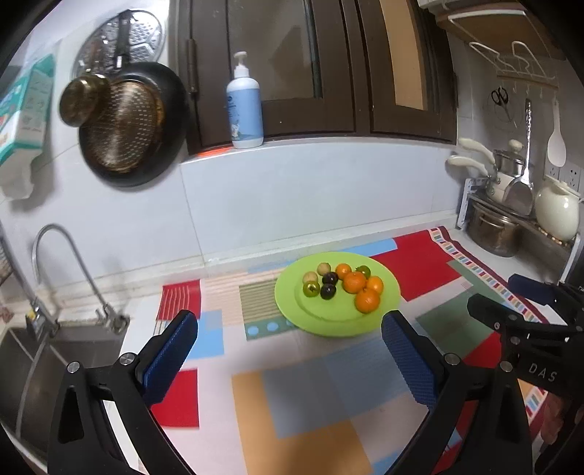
**Give the depth of the surface at column 223, row 270 relative to the camera.**
0.437 metres

**Need depth of the table at column 471, row 241 from the camera.**
0.495 metres

**Tell me how far into the scene the patchwork cloth at column 314, row 402 sits, measured from the camera.**
0.223 metres

**Which one is closer up, the surface at column 198, row 359 or the surface at column 195, row 414?**
the surface at column 195, row 414

**distance from camera to the surface at column 396, row 373?**
0.238 metres

